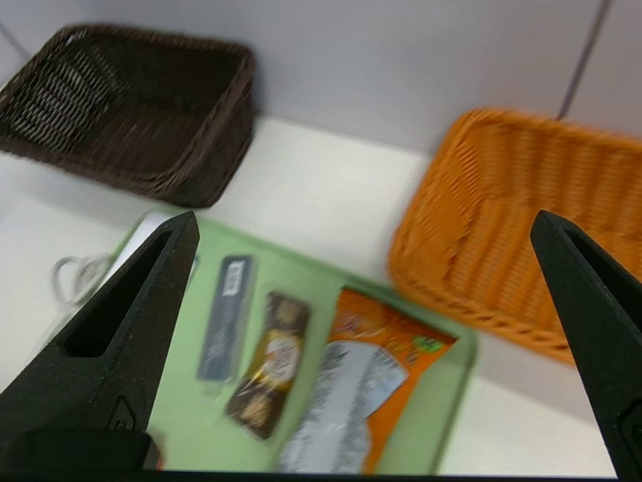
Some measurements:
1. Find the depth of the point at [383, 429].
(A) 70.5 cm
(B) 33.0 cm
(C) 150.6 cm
B
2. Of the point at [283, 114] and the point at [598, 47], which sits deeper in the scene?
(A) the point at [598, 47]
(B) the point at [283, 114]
B
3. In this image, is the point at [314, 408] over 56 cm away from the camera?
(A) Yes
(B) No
B
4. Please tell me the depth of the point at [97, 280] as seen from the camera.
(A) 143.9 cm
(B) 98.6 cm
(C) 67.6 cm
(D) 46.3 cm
D
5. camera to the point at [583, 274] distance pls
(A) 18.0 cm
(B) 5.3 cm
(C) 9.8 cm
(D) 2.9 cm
C
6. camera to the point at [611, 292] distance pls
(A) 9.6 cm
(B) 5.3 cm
A
